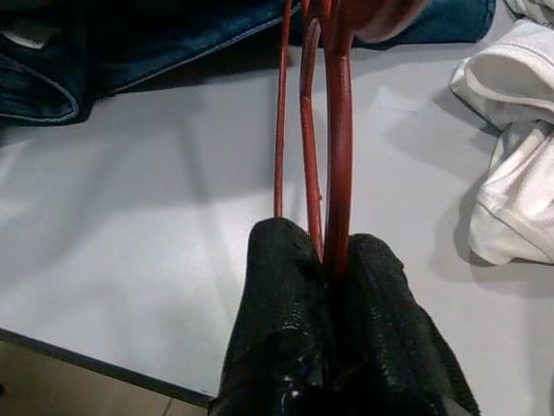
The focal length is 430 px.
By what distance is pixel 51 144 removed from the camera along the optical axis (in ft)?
0.811

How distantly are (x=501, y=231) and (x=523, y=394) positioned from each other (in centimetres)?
6.4

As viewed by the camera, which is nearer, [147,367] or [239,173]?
[147,367]

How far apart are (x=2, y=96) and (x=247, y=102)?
142mm

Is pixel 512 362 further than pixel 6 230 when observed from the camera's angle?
No

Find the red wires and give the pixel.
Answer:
(337,149)

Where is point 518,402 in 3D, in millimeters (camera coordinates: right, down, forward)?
(87, 70, 150)

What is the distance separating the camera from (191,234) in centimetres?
20.5

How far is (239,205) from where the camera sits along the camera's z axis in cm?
21.7

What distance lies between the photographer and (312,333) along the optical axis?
0.061 meters

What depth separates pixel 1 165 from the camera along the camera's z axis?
0.237 m

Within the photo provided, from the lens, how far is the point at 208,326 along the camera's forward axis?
17.4 cm

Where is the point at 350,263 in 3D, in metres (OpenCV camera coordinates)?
(0.014, 0.010, 0.079)

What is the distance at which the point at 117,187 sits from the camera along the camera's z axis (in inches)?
8.91

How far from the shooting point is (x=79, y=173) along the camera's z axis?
0.763ft

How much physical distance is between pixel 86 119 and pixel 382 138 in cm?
17.8

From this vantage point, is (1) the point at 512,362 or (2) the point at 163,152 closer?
(1) the point at 512,362

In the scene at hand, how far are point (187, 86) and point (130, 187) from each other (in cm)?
9.3
